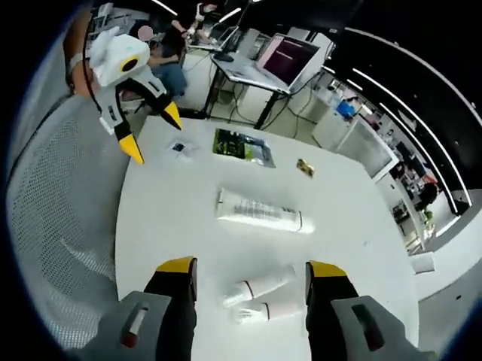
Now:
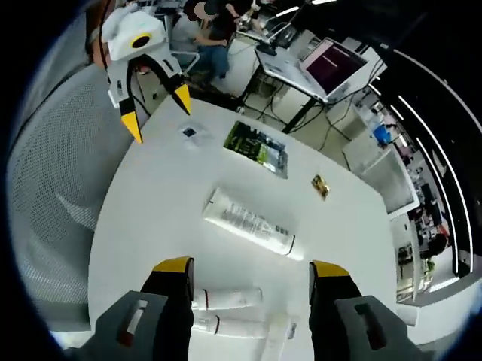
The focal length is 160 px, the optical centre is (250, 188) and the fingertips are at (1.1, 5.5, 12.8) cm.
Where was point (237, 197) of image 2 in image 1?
[241, 192]
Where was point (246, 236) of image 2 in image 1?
[260, 223]
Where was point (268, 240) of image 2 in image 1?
[280, 221]
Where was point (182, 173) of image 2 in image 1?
[185, 184]
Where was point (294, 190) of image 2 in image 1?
[284, 176]
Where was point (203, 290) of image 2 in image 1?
[243, 281]
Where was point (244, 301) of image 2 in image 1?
[280, 280]
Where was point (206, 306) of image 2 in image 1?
[251, 295]
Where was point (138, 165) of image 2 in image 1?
[142, 187]
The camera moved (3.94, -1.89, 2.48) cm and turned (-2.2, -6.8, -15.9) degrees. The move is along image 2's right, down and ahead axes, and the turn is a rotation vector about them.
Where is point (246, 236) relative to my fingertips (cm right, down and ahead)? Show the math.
In image 1: (260, 223)
Lens distortion: small
Corrected for the turn = (260, 223) rotated by (2.2, 6.8, 15.9) degrees = (270, 221)
Disparity in x = 270 - 246 = 24 px
Pixels from centre = 270 - 250 = 20 px
Depth = (focal length * move right - pixels from centre * move ahead) / disparity = (160 * 3.94 - 20 * 2.48) / 24 = (630.4 - 49.6) / 24 = 580.8 / 24 = 24.2 cm
Right of the camera: about -0.6 cm
Down from the camera: about 7.6 cm
From the fingertips = (right, down, depth) - fingertips = (-0.6, 7.6, 24.2) - (1.1, 5.5, 12.8) = (-1.7, 2.1, 11.4) cm
Between the fingers? no
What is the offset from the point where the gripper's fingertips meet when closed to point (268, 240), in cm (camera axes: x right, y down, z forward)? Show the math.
In image 1: (280, 221)
Lens distortion: small
Corrected for the turn = (280, 221) rotated by (2.2, 6.8, 15.9) degrees = (290, 225)
Disparity in x = 290 - 268 = 22 px
Pixels from centre = 290 - 250 = 40 px
Depth = (focal length * move right - pixels from centre * move ahead) / disparity = (160 * 3.94 - 40 * 2.48) / 22 = (630.4 - 99.2) / 22 = 531.2 / 22 = 24.1 cm
Right of the camera: about 2.8 cm
Down from the camera: about 8.3 cm
From the fingertips = (right, down, depth) - fingertips = (2.8, 8.3, 24.1) - (1.1, 5.5, 12.8) = (1.7, 2.8, 11.3) cm
Between the fingers? no
